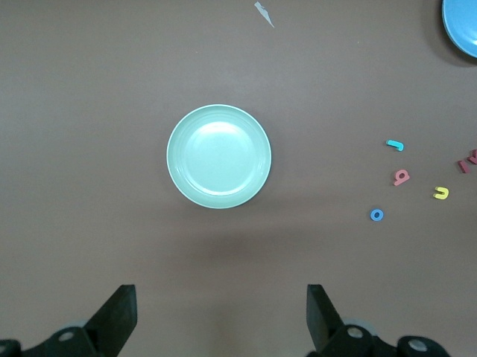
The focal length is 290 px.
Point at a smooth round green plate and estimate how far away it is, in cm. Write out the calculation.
Pixel: (219, 152)
Edge pixels: (167, 156), (270, 156)
Apparent size = 270 - 167 = 103 px
Actual size ≈ 19.6 cm
Depth = focal length × actual size / apparent size = 290 × 19.6 / 103 = 55.2 cm
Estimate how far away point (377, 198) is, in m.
0.58
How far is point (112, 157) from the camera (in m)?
0.57
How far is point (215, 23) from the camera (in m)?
0.53
